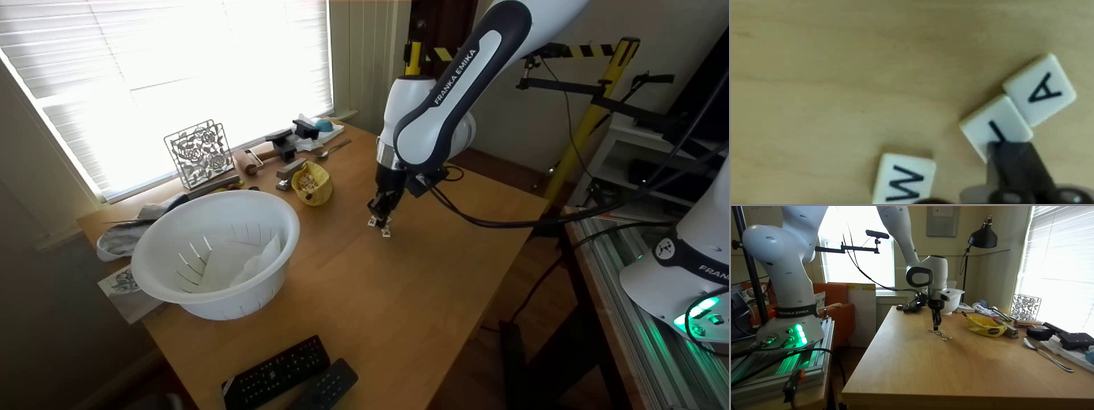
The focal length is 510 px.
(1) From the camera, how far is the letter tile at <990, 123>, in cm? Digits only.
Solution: 16.5
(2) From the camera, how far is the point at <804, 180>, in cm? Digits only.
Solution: 16.7
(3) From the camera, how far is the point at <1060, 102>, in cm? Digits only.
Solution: 16.7
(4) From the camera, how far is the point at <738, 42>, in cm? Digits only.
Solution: 14.8
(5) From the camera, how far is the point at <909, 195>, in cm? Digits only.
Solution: 16.9
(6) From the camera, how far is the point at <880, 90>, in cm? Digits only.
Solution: 15.9
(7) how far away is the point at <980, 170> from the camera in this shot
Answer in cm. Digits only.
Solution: 17.5
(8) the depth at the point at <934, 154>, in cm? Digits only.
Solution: 17.0
